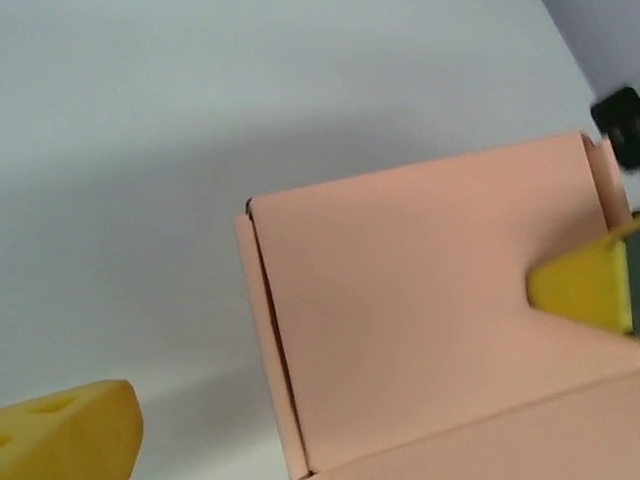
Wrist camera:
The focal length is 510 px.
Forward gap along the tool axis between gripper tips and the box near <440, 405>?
58 millimeters
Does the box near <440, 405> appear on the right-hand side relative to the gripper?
yep
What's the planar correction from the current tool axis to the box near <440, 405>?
right 13 millimeters, down 59 millimeters
